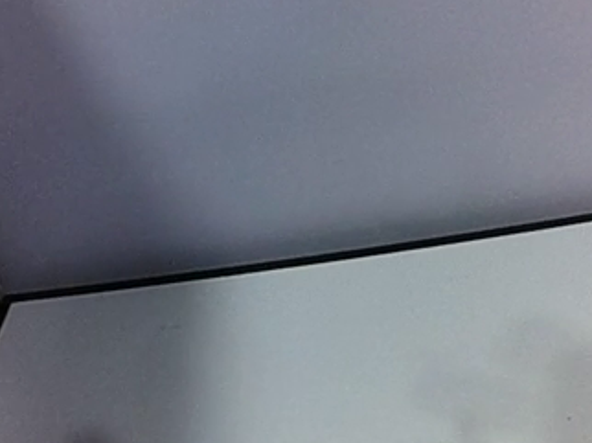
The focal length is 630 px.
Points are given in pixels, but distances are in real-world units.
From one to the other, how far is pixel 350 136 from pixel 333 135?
0.056 feet

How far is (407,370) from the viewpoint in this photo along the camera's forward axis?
52.7 cm

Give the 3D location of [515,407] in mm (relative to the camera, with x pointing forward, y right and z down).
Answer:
(472, 174, 151)

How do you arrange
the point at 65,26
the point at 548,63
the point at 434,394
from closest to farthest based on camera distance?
the point at 434,394 → the point at 65,26 → the point at 548,63

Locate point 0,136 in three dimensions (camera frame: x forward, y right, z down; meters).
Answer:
(0.610, -0.310, -0.085)

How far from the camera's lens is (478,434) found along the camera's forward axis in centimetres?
45.6

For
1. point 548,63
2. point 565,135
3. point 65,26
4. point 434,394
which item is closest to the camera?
point 434,394

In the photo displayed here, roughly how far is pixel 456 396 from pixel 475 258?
190 millimetres

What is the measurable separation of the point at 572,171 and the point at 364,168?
24.3cm

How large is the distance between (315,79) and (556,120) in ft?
0.87

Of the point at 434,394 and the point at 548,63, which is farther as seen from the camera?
the point at 548,63

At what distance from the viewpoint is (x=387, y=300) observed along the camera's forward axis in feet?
1.99

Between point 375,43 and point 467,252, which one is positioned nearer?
point 375,43

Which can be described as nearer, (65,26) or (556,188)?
(65,26)

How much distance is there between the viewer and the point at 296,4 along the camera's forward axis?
1.820 feet

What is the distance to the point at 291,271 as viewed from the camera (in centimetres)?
66.5

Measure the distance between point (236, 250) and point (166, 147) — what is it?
14.5 cm

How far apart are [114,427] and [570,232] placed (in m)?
0.51

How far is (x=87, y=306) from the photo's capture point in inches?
26.10

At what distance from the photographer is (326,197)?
2.199 feet

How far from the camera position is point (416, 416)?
0.48 metres

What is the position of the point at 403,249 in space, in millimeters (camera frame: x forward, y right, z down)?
(706, 121, 31)

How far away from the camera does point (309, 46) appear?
1.896 feet
